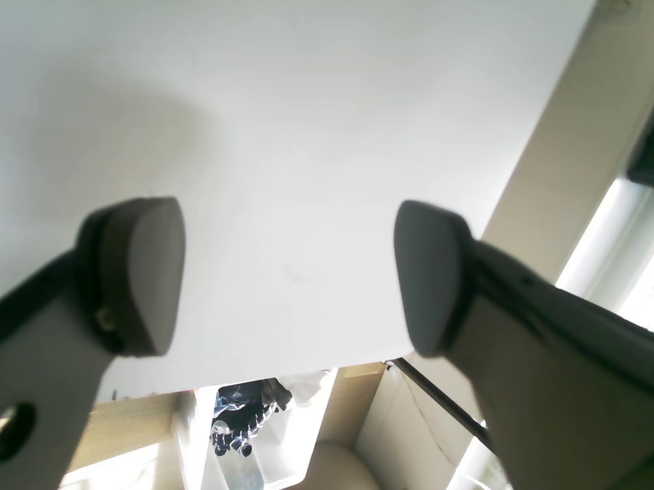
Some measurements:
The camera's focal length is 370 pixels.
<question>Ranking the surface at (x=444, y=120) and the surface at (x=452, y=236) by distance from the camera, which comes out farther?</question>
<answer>The surface at (x=444, y=120).</answer>
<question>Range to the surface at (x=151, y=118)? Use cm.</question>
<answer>Around 15.9 cm.</answer>
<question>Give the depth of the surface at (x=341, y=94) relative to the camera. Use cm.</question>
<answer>Around 19.9 cm.</answer>
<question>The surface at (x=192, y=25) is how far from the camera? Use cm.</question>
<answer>Around 15.3 cm.</answer>
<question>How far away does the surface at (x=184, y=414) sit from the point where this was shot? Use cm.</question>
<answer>Around 101.9 cm.</answer>
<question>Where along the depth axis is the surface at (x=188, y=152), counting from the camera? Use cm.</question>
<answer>Around 17.3 cm.</answer>
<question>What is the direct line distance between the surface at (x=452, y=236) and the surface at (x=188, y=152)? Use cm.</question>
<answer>Around 13.4 cm.</answer>
